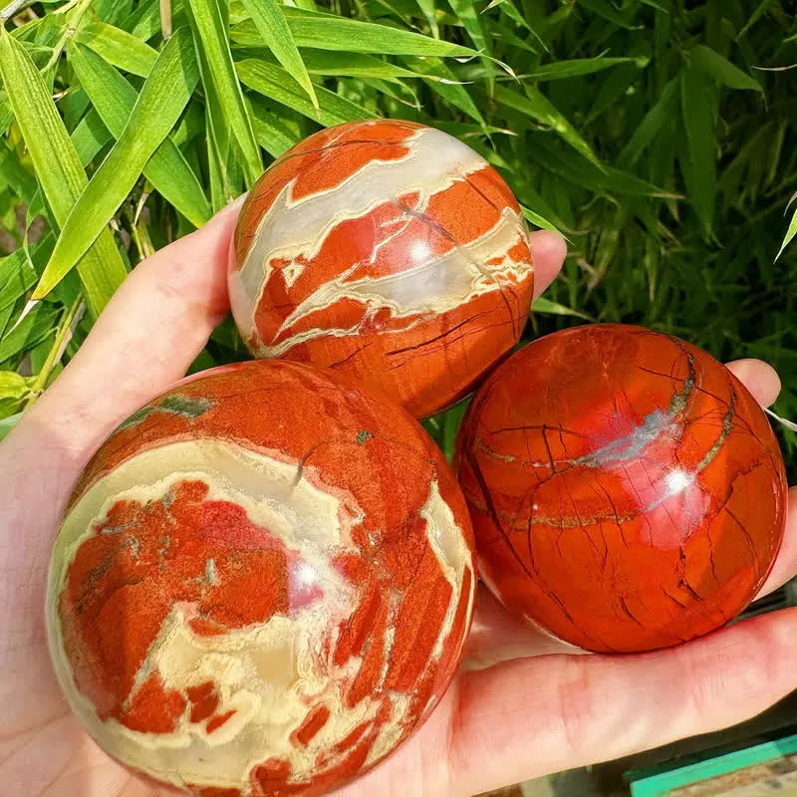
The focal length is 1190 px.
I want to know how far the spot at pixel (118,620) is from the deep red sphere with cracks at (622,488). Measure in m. 0.083
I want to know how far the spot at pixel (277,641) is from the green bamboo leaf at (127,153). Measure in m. 0.109
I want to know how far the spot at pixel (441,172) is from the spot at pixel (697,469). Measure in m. 0.068
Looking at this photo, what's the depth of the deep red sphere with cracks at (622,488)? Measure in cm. 19.7
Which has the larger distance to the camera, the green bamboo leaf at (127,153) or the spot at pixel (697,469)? green bamboo leaf at (127,153)
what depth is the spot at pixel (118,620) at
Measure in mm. 179
